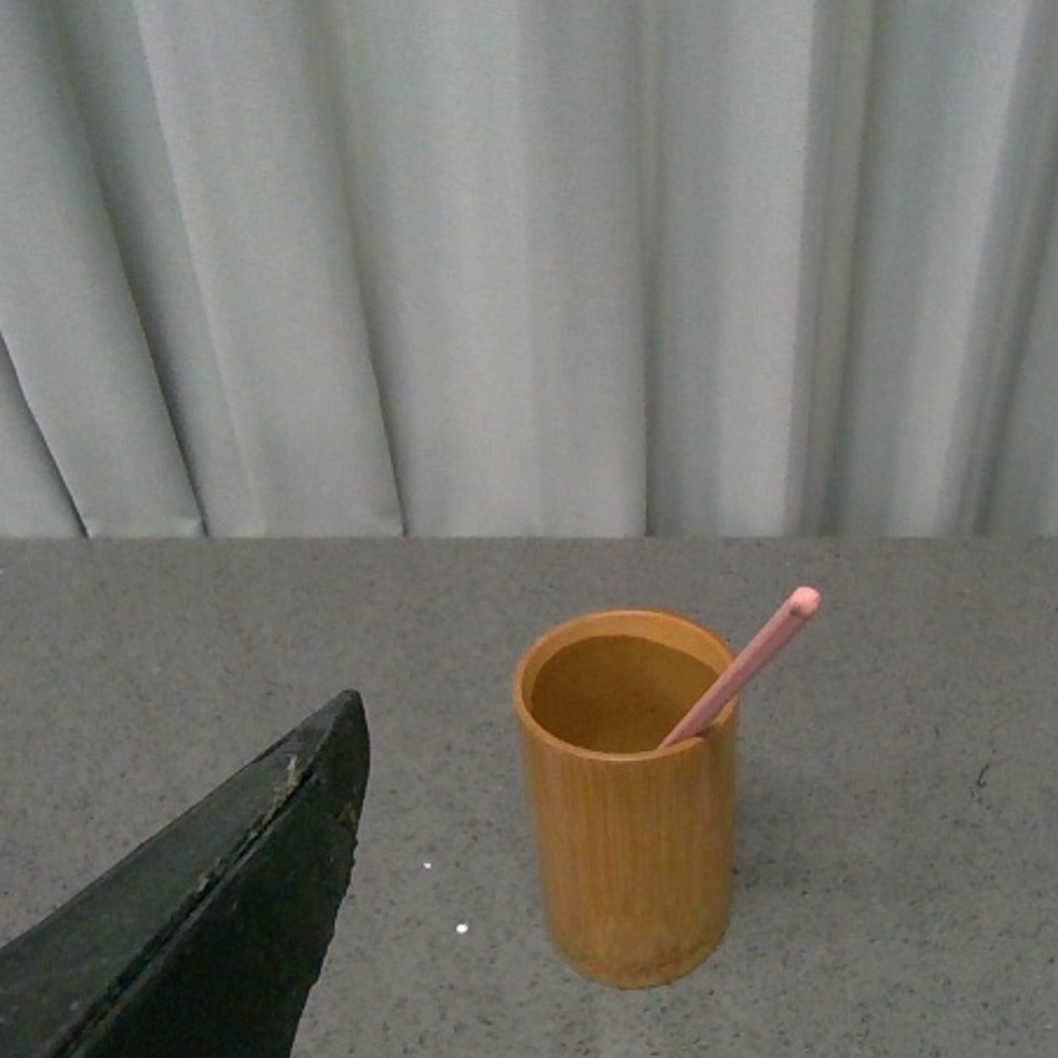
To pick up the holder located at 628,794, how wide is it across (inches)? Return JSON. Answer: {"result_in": 3.0}
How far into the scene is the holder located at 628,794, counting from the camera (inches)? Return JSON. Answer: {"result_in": 12.5}
